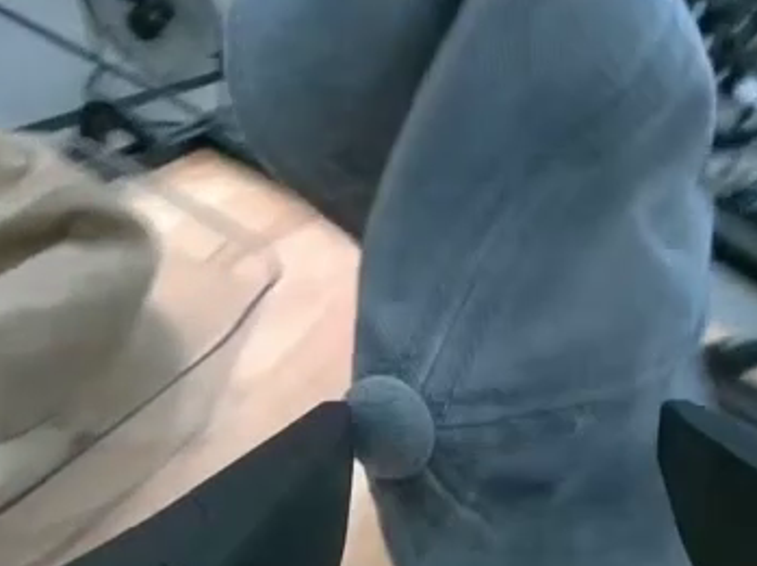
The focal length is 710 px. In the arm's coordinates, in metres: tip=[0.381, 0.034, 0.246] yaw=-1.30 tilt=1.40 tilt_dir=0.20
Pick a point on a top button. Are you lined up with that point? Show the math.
Top button: pixel (382, 423)
Where the gripper would land if lowered vertically: (474, 460)
Gap right in the picture ~ -0.017 m
Gap up in the picture ~ -0.001 m
Picture right, in the arm's axes = (cos(yaw), sin(yaw)) = (cos(-1.30), sin(-1.30)) = (0.267, -0.964)
Picture up, in the arm's axes = (-sin(yaw), cos(yaw)) = (0.964, 0.267)
Move = gap right * picture right + gap up * picture up = -0.017 * (0.267, -0.964) + (-0.001) * (0.964, 0.267) = (-0.006, 0.016) m
New position = tip + move = (0.381, 0.034) + (-0.006, 0.016) = (0.375, 0.050) m
Length of the move = sqrt((-0.006)**2 + 0.016**2) = 0.017 m
Lined up (within 0.02 m)? 0.017 < 0.02, so yes
